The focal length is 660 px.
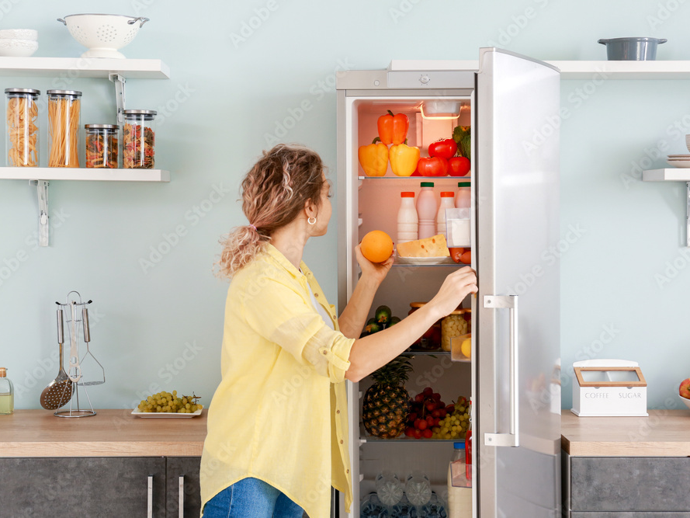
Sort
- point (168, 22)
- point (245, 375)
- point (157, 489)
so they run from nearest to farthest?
point (245, 375) < point (157, 489) < point (168, 22)

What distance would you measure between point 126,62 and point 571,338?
186cm

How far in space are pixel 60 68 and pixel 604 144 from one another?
6.36 feet

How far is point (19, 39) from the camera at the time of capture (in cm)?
225

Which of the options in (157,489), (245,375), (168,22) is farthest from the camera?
(168,22)

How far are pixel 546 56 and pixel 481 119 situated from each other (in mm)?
978

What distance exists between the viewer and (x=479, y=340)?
1.71 m

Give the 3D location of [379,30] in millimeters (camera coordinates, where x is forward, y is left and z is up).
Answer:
(2424, -125, 834)

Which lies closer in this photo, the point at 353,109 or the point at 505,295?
the point at 505,295

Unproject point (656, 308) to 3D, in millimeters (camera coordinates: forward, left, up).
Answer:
(2473, -1167, -186)

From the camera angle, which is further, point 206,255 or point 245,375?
point 206,255

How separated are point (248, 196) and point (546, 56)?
1.35 m

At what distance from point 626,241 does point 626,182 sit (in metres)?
0.22

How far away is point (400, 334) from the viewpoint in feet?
5.33

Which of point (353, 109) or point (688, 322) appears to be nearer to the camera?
point (353, 109)

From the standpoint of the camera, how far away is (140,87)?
8.03ft

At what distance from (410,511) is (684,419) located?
38.5 inches

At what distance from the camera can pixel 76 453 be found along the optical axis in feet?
6.61

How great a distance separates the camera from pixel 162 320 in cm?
249

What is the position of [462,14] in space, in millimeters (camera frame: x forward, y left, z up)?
(2426, -429, 896)

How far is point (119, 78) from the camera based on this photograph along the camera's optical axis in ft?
7.73

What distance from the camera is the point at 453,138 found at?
2.17m

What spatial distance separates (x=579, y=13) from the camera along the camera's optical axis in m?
2.43
